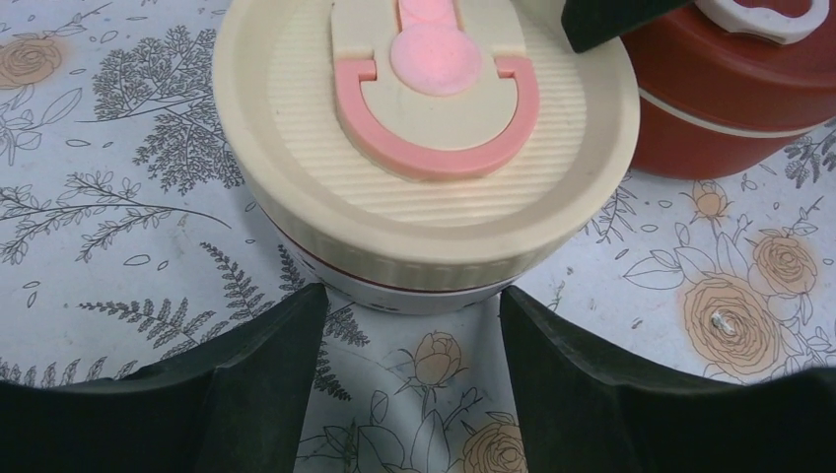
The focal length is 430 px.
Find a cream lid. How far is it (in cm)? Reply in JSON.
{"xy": [416, 236], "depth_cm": 9.4}
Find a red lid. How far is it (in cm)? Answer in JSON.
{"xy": [747, 83], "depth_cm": 13.0}
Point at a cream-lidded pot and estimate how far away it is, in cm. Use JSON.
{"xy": [431, 133], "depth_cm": 10.5}
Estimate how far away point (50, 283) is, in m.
0.14
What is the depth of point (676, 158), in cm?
16.4
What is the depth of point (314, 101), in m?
0.11
